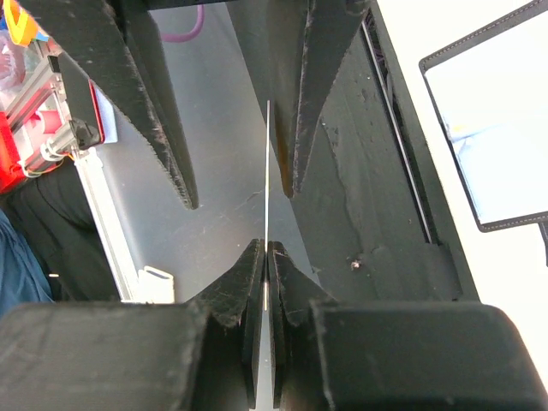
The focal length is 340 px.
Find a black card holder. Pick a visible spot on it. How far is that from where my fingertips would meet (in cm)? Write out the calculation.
Where the fingertips would meet: pixel (265, 246), depth ≈ 14.9 cm
Black card holder: pixel (488, 186), depth ≈ 27.6 cm
Forward = object depth - fingertip depth = 27.6 - 14.9 = 12.7 cm
Right of the fingertips ≈ 18.1 cm
Down from the fingertips ≈ -3.4 cm
Total distance = sqrt(forward^2 + right^2 + down^2) = sqrt(12.7^2 + 18.1^2 + (-3.4)^2) = 22.4 cm
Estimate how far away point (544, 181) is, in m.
0.254
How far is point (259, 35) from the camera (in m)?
0.370
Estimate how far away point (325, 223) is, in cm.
37.5
